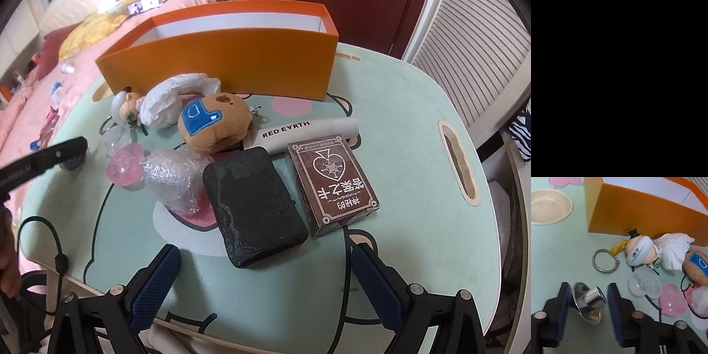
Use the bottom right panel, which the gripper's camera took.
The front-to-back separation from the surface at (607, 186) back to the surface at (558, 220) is 4.0 cm.
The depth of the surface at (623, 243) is 16.0 cm.
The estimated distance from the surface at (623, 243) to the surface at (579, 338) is 10.5 cm.
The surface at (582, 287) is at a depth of 11.9 cm.
